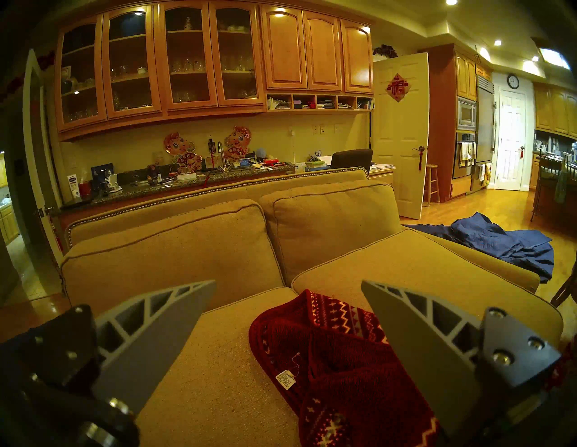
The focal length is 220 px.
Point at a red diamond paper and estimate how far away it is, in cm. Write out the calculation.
Position in the image: (397, 89)
Edge pixels: (390, 96), (405, 79)
Apparent size = √((405 - 390)² + (96 - 79)²) = 23 px
Actual size ≈ 25.3 cm
Depth = focal length · actual size / apparent size = 220 · 25.3 / 23 = 242.0 cm
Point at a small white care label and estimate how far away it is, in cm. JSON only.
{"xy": [285, 377], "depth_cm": 35.3}
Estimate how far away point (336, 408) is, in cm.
29.1
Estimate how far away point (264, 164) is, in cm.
184.2
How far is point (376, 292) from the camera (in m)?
0.096
